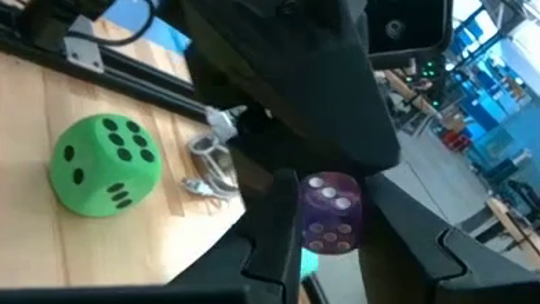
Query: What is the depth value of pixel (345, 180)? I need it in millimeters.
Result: 101 mm
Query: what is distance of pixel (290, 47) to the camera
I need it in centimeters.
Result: 12.3 cm
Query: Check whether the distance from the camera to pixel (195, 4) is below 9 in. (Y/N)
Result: Y
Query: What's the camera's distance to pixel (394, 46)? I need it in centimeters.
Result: 19.9 cm
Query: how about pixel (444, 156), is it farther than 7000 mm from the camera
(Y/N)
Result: N
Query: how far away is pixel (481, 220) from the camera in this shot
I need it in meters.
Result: 3.426 m
